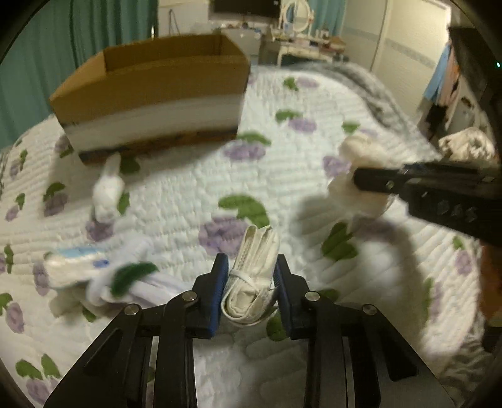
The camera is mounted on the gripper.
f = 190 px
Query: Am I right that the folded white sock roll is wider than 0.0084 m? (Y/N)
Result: Y.
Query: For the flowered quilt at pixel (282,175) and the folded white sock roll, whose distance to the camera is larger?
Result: The flowered quilt.
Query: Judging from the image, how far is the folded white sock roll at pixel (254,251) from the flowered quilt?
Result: Approx. 0.120 m.
